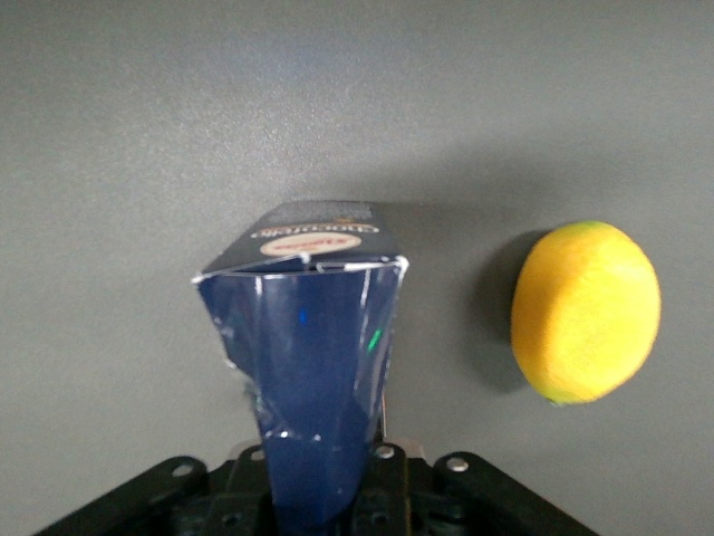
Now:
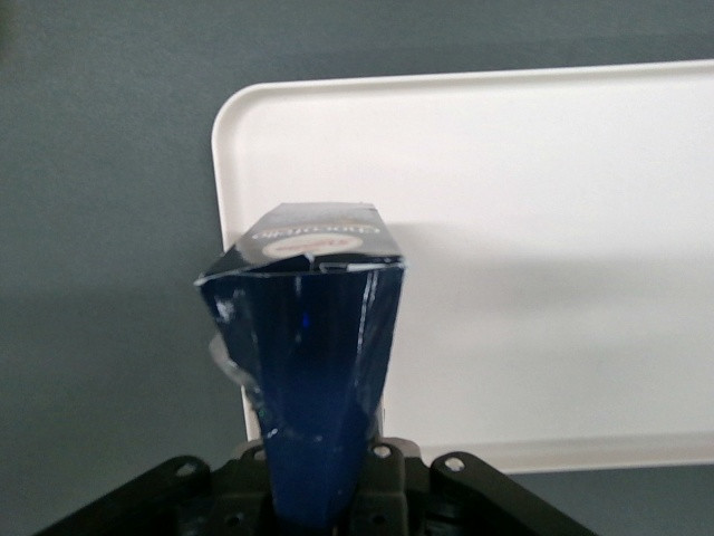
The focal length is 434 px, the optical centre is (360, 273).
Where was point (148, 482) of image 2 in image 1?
on the gripper
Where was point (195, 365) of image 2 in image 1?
hidden
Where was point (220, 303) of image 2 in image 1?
on the gripper
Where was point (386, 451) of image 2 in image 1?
on the gripper
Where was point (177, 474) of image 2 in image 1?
on the gripper
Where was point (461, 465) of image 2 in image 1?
on the gripper
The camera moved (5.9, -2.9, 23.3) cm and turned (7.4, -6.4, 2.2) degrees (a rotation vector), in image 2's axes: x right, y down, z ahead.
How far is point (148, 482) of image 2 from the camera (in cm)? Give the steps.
Same point in image 1: it moves with the camera, so can't triangulate
Depth ~ 10.4 cm
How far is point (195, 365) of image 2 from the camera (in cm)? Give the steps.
Same point in image 1: hidden, so can't triangulate
Depth ~ 27.2 cm
